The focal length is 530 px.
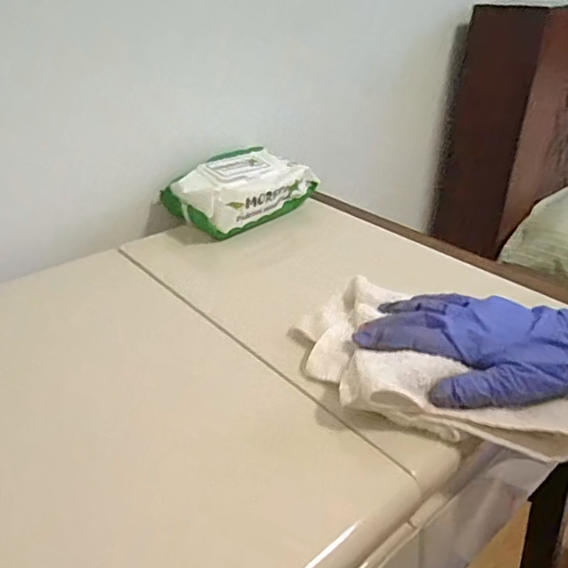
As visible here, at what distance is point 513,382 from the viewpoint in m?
0.37

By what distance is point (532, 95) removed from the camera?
1094mm

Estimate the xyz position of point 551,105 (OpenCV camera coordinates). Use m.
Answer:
(0.558, -0.372, 1.110)

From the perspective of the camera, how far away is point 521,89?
1.08 metres

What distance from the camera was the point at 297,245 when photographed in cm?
72.4

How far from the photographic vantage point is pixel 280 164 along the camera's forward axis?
2.375 feet

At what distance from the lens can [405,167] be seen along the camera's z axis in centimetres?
131.3

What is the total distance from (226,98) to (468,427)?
1.04 m

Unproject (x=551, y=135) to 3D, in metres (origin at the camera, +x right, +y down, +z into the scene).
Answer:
(0.593, -0.329, 1.178)

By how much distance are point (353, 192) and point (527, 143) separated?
428 millimetres

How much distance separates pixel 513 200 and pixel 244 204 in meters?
0.95

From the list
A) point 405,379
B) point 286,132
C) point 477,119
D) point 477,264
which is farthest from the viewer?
point 286,132

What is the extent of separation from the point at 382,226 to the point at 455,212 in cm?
76.2

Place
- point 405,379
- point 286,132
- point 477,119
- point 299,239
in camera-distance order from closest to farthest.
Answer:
point 405,379
point 299,239
point 477,119
point 286,132

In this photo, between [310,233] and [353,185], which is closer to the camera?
[310,233]

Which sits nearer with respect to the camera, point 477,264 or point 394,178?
point 477,264

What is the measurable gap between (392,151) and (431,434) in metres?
1.02

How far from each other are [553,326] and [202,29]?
1.03m

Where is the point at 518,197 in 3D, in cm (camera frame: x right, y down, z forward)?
(59.2, -21.8, 133.9)

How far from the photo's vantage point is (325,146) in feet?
4.26

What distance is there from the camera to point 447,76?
1079mm

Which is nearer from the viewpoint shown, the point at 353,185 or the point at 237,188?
the point at 237,188

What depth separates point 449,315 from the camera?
1.403 feet
